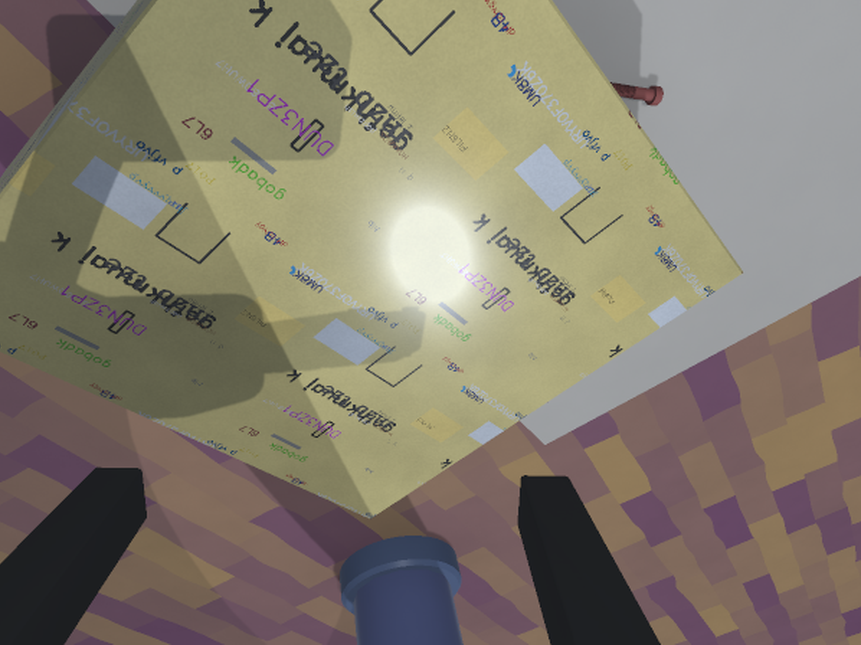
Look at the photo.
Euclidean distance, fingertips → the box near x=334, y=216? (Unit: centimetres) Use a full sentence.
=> From the fingertips, the distance to the box near x=334, y=216 comes to 9.3 cm.
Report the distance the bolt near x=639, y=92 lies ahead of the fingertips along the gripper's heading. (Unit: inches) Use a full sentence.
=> The fingertips would come level with the bolt near x=639, y=92 after a forward move of 7.0 in.
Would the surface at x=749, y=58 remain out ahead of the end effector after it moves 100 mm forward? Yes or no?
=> Yes.
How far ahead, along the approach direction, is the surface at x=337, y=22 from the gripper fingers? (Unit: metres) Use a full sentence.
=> To be level with the surface at x=337, y=22, the gripper must still advance 0.067 m.
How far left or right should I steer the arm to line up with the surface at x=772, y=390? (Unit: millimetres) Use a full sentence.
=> To be in line with the surface at x=772, y=390, the fingertips should slide 249 mm to the right.
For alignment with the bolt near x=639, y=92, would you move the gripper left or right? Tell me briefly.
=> Measured against the claw, the bolt near x=639, y=92 lies right.
